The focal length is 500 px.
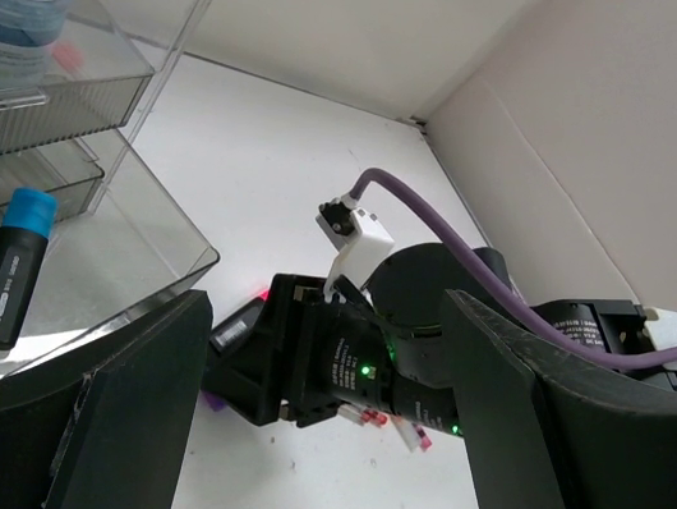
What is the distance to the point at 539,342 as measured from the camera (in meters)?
0.100

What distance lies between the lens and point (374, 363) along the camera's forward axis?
0.999 ft

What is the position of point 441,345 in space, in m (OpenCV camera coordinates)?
(0.049, 0.043, 0.238)

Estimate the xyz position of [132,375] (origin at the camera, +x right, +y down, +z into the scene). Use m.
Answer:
(-0.040, 0.023, 0.097)

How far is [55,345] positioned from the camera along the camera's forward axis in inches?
13.69

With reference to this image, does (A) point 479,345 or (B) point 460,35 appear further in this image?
(B) point 460,35

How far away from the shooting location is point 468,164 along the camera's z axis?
0.996 metres

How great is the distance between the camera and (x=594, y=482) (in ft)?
0.206

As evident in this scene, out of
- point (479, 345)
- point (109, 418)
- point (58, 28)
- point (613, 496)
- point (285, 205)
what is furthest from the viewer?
point (285, 205)

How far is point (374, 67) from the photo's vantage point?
0.832 m

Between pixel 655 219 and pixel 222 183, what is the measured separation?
25.80 inches

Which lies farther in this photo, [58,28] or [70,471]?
[58,28]

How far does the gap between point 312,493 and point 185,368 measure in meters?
0.327

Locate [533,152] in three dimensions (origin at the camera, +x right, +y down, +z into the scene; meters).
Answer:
(0.355, -0.185, 0.901)

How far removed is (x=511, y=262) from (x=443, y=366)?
73.4 cm

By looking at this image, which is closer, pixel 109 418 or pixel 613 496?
pixel 613 496

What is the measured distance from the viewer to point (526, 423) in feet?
0.275

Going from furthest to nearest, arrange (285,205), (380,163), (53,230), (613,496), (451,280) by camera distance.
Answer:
(380,163) → (285,205) → (53,230) → (451,280) → (613,496)

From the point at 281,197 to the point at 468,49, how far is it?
0.512 m

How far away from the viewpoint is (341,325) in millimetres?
329

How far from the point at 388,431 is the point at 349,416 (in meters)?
0.052

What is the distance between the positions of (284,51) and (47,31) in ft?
1.608

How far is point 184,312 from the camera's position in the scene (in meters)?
0.129
